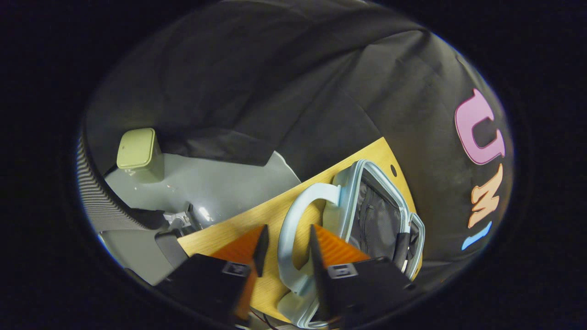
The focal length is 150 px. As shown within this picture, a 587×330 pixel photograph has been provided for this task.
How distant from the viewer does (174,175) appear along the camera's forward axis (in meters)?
0.74

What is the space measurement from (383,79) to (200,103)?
0.76 meters

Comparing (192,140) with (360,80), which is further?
(192,140)

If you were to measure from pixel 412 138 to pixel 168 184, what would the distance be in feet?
4.48

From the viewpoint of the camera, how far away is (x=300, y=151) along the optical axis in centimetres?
97.6

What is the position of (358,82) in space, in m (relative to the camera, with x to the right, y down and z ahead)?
(0.297, -0.442, 0.514)

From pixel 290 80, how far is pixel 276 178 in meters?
0.80

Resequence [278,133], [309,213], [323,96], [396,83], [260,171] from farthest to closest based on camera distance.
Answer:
[260,171], [278,133], [323,96], [396,83], [309,213]

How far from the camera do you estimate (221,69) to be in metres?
0.32

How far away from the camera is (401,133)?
0.50 meters

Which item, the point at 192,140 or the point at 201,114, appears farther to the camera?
the point at 192,140

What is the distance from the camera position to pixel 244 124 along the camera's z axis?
700 mm

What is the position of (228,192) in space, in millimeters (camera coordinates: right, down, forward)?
(-435, 191, 902)

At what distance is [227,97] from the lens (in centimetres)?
48.6

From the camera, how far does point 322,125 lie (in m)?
0.76

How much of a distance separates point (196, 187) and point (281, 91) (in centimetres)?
81.6

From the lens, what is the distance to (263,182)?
1060 millimetres

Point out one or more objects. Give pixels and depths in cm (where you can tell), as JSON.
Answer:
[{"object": "open suitcase", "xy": [367, 211]}, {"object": "grey floor", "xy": [220, 183], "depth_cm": 89.8}, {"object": "small lidded bin", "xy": [139, 153]}, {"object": "wooden bench", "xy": [238, 224]}]
